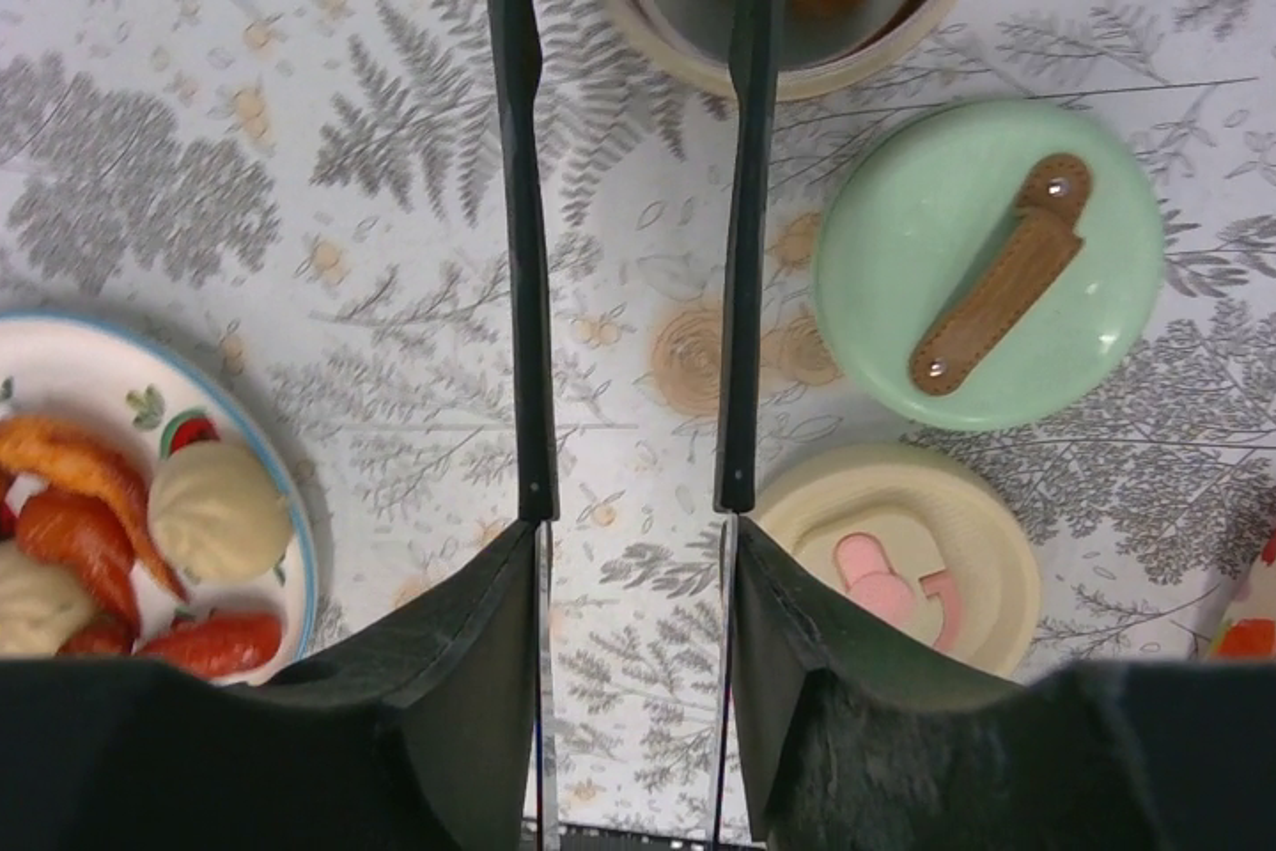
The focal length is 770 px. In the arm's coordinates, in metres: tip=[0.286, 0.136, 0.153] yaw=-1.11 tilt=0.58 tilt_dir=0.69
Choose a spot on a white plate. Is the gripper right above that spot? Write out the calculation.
White plate: at (23, 362)
Where the gripper would land: (699, 361)
Error right in the picture ≈ -0.286 m
Error up in the picture ≈ -0.003 m
Picture right, in the arm's axes = (cos(yaw), sin(yaw)) = (cos(-1.11), sin(-1.11)) = (0.445, -0.896)
Picture up, in the arm's axes = (-sin(yaw), cos(yaw)) = (0.896, 0.445)
Move = error right * picture right + error up * picture up = -0.286 * (0.445, -0.896) + (-0.003) * (0.896, 0.445) = (-0.130, 0.255) m
New position = tip + move = (0.286, 0.136) + (-0.130, 0.255) = (0.156, 0.391) m
Distance to move = sqrt((-0.130)^2 + 0.255^2) = 0.286 m
Lined up (within 0.02 m)? 0.286 >= 0.02, so no
